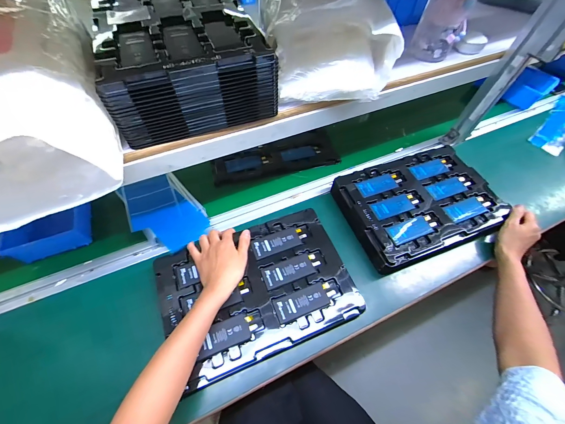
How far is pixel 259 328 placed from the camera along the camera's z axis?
0.44m

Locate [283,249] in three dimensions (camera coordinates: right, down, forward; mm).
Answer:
(3, 74, 519)

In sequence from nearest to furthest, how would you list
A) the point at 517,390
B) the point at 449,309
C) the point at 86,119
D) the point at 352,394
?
the point at 86,119, the point at 517,390, the point at 449,309, the point at 352,394

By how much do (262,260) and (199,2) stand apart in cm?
45.6

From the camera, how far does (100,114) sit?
1.079 feet

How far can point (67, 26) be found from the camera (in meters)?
0.35

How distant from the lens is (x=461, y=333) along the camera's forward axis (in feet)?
2.74

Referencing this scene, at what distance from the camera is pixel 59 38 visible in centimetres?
31.9

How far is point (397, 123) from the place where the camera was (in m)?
0.77

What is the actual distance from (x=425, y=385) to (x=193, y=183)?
1031mm

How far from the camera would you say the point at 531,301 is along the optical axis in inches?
17.40

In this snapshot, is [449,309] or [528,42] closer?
[528,42]

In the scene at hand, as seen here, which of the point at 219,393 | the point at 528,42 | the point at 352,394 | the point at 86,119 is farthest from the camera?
the point at 352,394

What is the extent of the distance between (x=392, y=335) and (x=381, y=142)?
27.41 inches

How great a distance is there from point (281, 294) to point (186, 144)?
30.1 cm

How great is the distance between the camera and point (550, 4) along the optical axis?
1.528 ft

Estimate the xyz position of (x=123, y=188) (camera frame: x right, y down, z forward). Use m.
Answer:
(-0.340, -0.051, 0.564)

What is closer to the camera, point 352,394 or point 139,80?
point 139,80

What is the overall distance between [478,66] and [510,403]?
621 mm

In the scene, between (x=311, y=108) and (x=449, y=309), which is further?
(x=449, y=309)

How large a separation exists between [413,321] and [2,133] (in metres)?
1.09

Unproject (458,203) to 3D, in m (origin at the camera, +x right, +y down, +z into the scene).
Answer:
(0.382, -0.018, 0.573)

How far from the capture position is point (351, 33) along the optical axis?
422 mm
